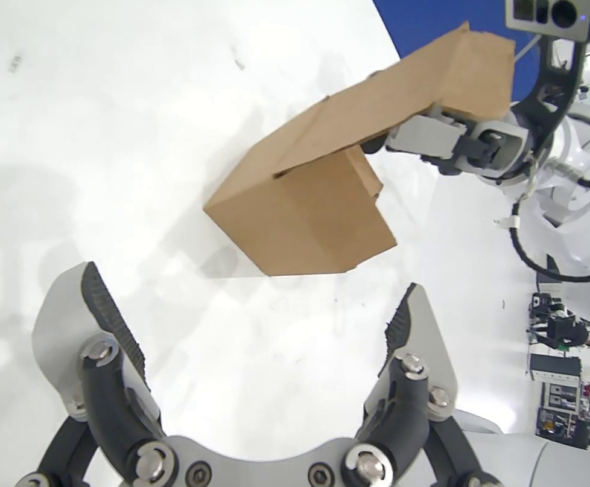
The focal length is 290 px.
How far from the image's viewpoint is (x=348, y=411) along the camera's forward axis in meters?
0.318

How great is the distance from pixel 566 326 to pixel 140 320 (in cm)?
669.0

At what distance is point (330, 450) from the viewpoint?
0.193 ft

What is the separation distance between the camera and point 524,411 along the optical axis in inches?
209.53

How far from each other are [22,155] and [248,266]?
0.159 m

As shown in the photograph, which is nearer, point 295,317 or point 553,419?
point 295,317

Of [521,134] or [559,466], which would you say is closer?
[521,134]

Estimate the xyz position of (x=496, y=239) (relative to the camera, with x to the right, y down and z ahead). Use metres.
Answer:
(2.603, -0.051, 4.001)

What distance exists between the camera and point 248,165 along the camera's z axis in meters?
0.212

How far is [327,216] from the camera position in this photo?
0.570ft

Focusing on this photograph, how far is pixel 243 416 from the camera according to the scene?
216 mm

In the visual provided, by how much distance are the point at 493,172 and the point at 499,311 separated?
15.907ft

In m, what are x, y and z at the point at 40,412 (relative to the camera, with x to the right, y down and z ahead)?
(-0.134, 0.088, 0.123)

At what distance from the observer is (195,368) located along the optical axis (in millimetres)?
190

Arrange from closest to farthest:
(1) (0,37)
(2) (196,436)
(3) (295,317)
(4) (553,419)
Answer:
(1) (0,37) → (2) (196,436) → (3) (295,317) → (4) (553,419)

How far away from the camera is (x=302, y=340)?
10.78 inches

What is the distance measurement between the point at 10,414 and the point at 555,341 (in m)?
6.876
